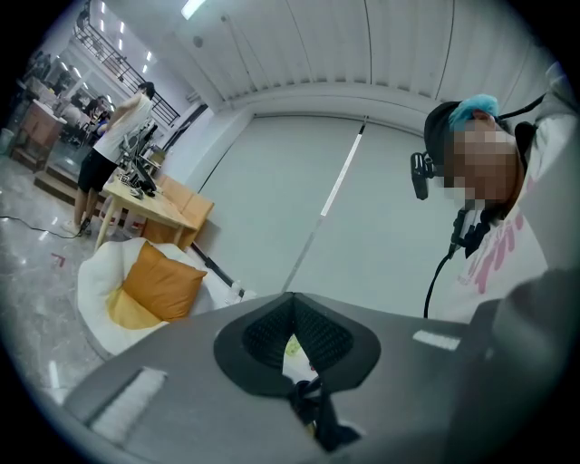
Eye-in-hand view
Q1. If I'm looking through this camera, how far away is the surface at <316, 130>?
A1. 51.0 in

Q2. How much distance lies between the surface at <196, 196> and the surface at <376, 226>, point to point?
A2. 64.2 in

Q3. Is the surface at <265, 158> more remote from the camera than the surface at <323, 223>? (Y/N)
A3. Y

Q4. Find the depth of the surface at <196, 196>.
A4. 48.3 in

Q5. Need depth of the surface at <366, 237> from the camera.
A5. 33.3 in

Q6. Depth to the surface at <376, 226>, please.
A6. 33.3 in

